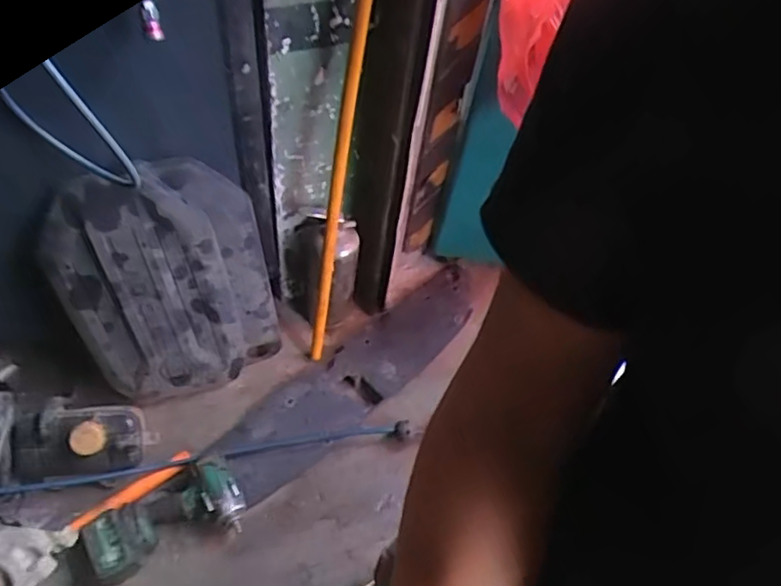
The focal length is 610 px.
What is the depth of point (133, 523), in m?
1.212
